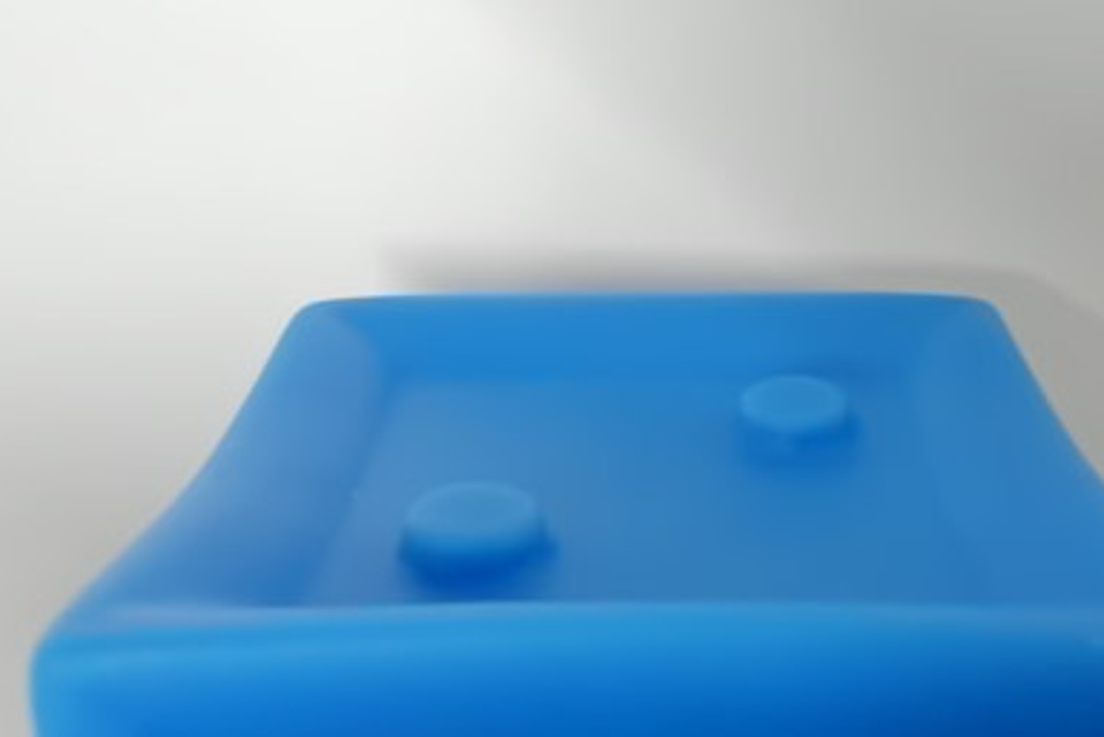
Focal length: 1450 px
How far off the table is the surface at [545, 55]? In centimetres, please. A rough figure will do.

0 cm.

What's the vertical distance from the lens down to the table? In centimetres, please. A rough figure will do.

12 cm.

